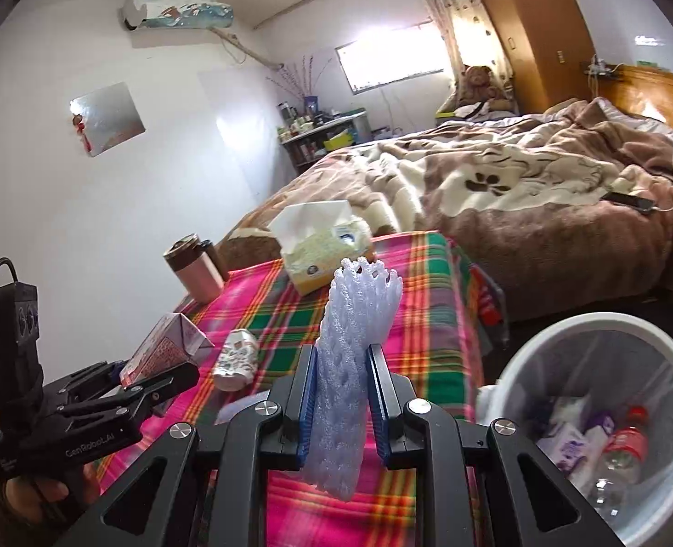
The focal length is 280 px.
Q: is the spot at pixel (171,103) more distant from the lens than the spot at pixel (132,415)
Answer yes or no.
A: Yes
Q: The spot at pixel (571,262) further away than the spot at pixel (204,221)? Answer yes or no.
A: No
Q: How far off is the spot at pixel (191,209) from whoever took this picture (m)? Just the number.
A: 1.50
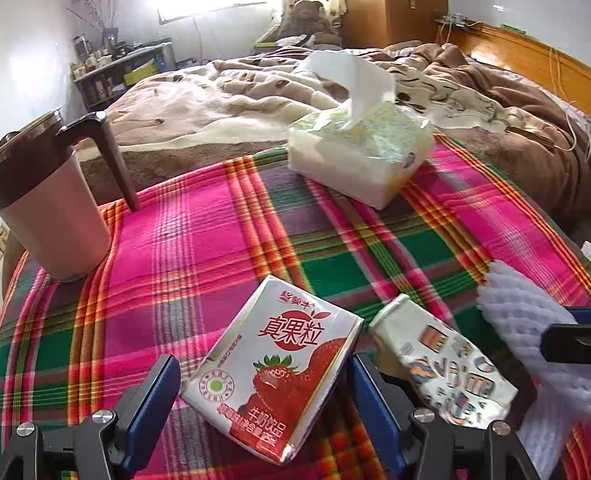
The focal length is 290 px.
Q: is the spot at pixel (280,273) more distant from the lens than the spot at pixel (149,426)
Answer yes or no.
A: Yes
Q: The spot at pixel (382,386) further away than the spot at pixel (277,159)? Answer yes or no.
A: No
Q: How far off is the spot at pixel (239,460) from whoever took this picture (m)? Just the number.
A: 0.10
